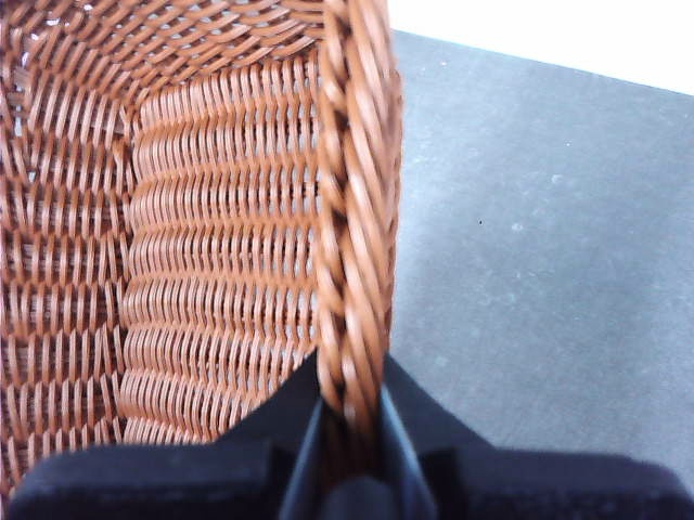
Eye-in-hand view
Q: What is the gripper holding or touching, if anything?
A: The braided rim of a wicker basket
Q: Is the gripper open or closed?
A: Closed on something
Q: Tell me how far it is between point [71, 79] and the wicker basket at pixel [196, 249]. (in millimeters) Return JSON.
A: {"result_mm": 108}
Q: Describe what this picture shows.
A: A close-up view of a black gripper pinching the braided rim of an orange-brown wicker basket, with a plain grey surface to the right.
